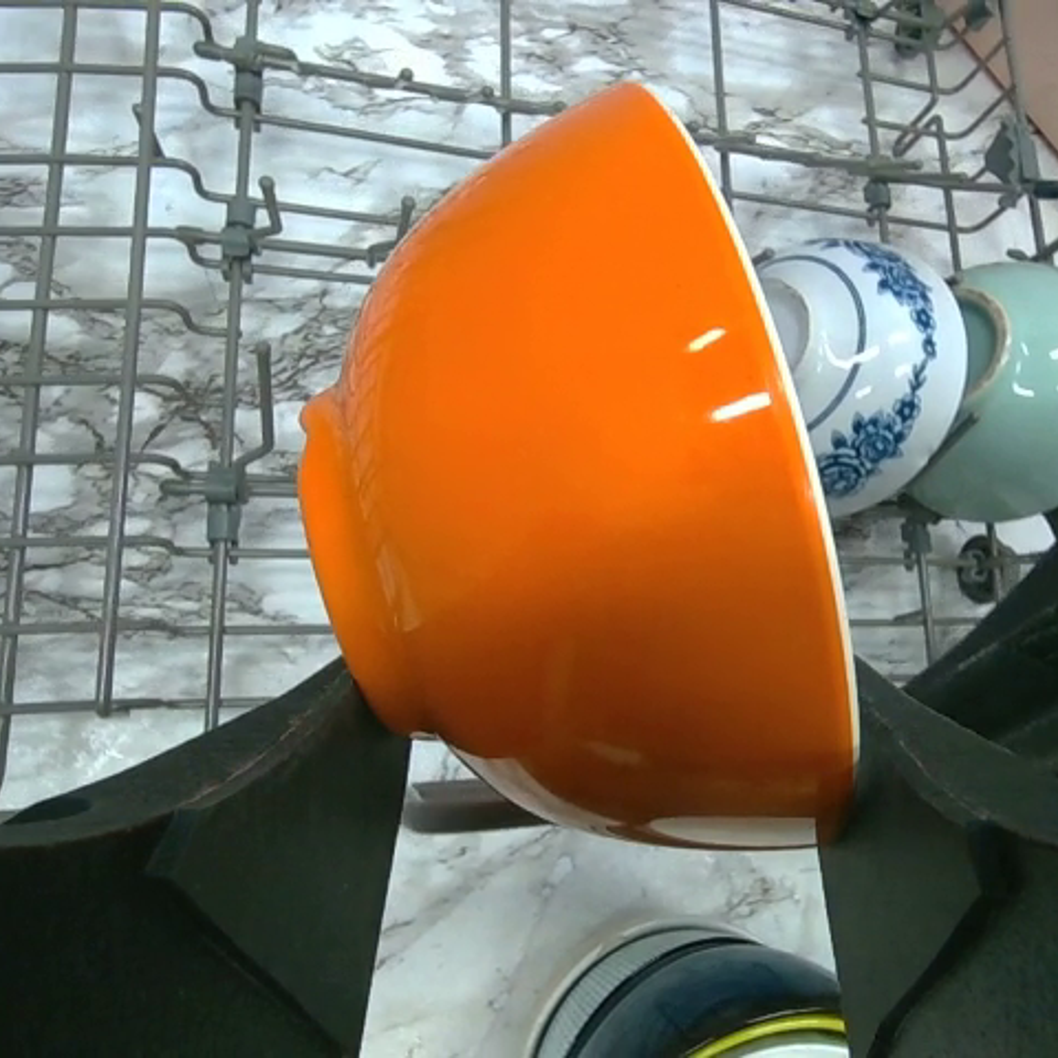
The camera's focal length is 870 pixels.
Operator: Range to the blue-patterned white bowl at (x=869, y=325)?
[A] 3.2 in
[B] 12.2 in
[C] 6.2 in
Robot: [B] 12.2 in
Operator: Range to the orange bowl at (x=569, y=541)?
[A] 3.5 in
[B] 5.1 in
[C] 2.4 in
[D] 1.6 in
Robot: [A] 3.5 in
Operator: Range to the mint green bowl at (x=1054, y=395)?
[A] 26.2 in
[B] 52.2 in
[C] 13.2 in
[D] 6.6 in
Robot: [C] 13.2 in
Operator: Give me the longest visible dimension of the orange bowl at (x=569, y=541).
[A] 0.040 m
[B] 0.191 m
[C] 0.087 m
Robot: [C] 0.087 m
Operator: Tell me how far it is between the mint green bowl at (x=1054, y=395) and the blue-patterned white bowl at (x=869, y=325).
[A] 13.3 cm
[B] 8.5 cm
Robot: [B] 8.5 cm
